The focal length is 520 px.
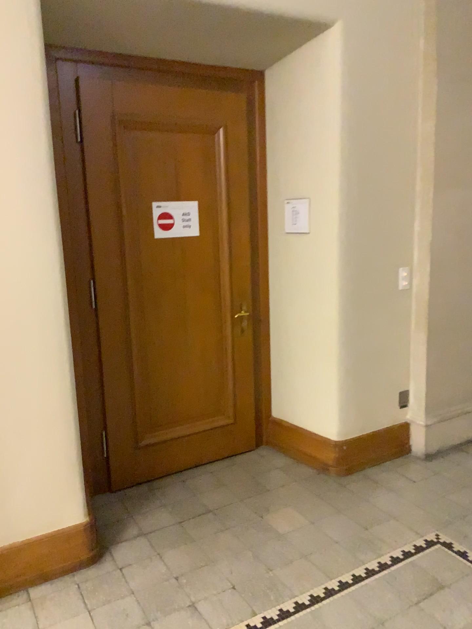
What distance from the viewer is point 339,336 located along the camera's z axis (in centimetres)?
321

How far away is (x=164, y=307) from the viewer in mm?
3215

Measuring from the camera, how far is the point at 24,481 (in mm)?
2346

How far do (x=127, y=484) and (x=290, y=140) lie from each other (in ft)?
7.77

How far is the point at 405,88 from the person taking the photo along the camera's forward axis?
3.21 m

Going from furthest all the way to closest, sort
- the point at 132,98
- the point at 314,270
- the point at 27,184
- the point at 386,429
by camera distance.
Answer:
the point at 386,429
the point at 314,270
the point at 132,98
the point at 27,184

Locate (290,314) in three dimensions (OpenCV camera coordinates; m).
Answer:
(0.37, 0.05, 3.48)

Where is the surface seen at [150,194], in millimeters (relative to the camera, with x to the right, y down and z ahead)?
(-499, -667, 3059)

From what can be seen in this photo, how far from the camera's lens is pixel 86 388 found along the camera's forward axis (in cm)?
306

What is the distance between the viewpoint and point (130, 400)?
10.4 feet

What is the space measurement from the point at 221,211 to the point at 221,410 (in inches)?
52.2

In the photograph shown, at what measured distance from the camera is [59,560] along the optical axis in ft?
7.98

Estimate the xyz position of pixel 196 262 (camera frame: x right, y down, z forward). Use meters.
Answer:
(-0.24, -0.28, 3.28)

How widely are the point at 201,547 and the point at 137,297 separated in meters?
1.42

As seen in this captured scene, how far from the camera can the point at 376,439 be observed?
3.43 m

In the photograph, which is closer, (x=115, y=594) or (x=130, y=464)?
(x=115, y=594)

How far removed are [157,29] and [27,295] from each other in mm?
1505

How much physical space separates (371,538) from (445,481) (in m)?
0.81

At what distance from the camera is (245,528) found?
2.77 m

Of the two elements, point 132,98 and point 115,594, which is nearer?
point 115,594

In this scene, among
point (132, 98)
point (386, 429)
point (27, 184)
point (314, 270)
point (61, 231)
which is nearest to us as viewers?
point (27, 184)

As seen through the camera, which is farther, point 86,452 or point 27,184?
point 86,452

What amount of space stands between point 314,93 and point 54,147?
1.56m
